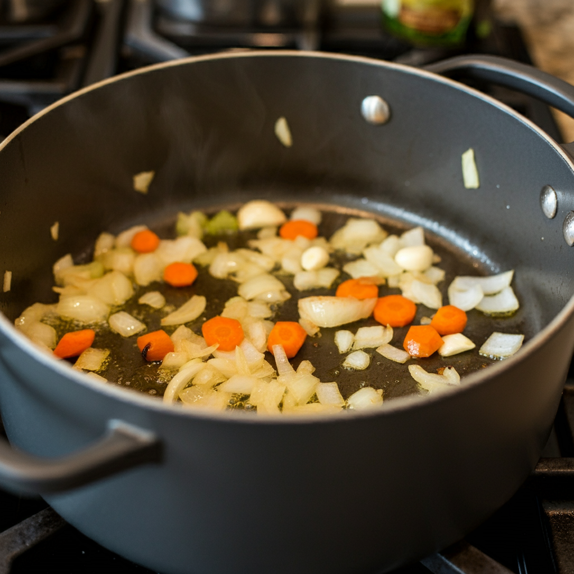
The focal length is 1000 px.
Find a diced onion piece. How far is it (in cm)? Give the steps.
Position in the image: (334, 310)
Edge pixels: (299, 310), (374, 308)
Size in pixels = √((374 - 299)² + (310 - 308)²) = 75 px
Real size ≈ 3.7 cm
Depth = focal length × real size / size in pixels = 1000 × 3.7 / 75 = 49.3 cm
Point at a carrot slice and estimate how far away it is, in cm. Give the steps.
Position in the image: (394, 310)
Edge pixels: (373, 310), (416, 311)
Size in pixels = √((416 - 373)² + (311 - 310)²) = 43 px
Real size ≈ 2.1 cm
Depth = focal length × real size / size in pixels = 1000 × 2.1 / 43 = 48.8 cm
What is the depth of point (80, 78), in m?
0.589
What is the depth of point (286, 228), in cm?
55.9
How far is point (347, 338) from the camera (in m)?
0.485
